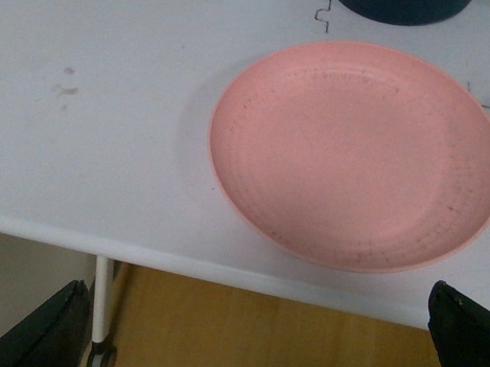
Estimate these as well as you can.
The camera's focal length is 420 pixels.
- Looking at the image, is the pink plate at x=356, y=152 situated on the gripper's left or right?
- right
- What is the depth gap between the gripper fingertips and the pink plate at x=356, y=152, along the approach direction only, in mm?
- 247 mm
